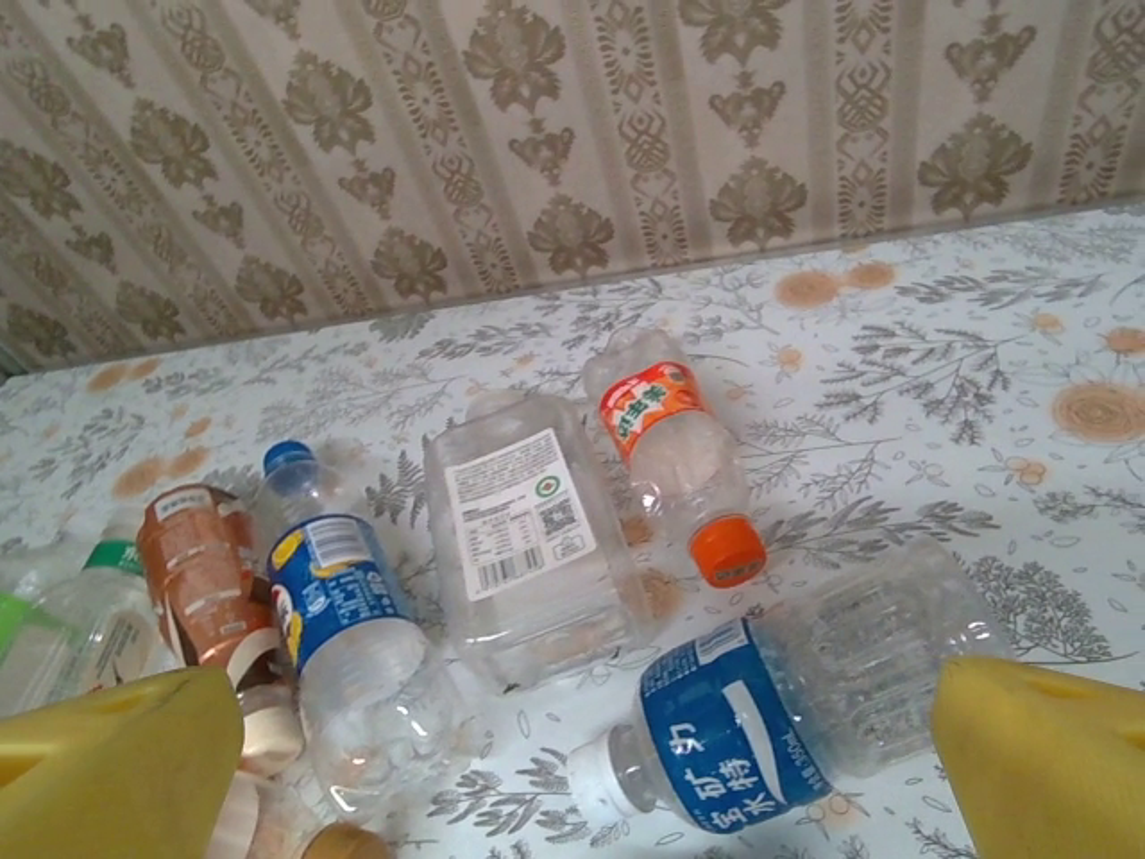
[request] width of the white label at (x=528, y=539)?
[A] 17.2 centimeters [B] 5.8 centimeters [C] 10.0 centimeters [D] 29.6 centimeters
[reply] [B]
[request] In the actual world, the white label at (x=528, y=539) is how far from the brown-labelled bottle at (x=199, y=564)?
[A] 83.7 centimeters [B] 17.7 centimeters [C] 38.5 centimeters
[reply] [B]
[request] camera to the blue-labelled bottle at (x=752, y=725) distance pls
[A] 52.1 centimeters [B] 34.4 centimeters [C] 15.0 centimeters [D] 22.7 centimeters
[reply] [D]
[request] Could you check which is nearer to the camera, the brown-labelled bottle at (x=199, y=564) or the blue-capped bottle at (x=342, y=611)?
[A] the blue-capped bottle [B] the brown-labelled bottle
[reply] [A]
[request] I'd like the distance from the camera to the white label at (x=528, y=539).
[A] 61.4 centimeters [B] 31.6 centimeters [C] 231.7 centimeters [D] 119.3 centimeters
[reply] [B]
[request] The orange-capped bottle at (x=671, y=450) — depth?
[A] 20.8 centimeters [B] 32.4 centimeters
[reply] [B]
